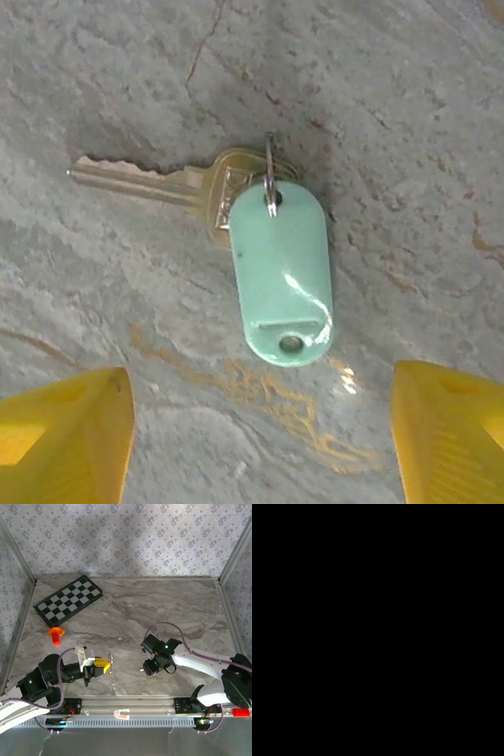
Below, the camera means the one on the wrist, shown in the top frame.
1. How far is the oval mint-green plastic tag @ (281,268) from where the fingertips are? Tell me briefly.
Distance is 3 centimetres.
